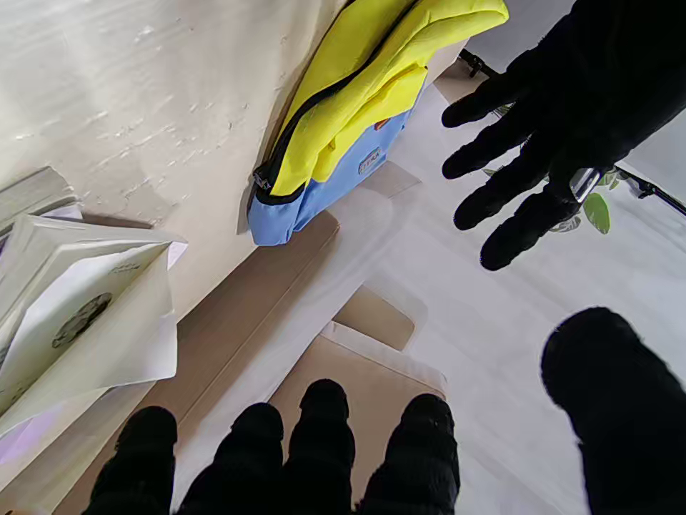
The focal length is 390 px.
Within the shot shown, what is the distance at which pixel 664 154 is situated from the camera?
3.754 feet

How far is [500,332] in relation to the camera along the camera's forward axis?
28.86 inches

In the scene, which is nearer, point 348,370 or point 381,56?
point 381,56

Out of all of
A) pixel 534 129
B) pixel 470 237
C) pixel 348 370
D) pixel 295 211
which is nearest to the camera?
pixel 534 129

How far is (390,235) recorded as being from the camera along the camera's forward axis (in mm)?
753

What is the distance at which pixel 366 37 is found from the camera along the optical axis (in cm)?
30.9

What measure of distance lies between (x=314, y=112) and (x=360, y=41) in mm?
65

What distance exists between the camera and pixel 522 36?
3.426ft

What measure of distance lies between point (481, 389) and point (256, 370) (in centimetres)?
38.2

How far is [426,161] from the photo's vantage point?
887 millimetres

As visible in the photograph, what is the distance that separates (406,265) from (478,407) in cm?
26.7

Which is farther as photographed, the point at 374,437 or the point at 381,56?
the point at 374,437

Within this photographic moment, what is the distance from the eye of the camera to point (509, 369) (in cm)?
70.2

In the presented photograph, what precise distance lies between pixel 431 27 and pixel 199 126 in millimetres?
206

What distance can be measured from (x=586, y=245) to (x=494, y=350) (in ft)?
1.304

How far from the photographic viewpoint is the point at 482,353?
27.61 inches

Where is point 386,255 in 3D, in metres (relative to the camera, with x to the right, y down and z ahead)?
(0.079, -0.003, 0.729)

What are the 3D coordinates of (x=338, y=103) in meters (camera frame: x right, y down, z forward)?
(-0.004, -0.128, 0.326)

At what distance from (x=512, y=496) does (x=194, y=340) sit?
523 millimetres

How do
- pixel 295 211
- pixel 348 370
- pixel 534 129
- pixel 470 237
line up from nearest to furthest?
pixel 534 129 < pixel 295 211 < pixel 348 370 < pixel 470 237

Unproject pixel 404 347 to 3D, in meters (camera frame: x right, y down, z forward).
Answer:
(0.102, 0.150, 0.662)

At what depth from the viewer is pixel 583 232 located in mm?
933
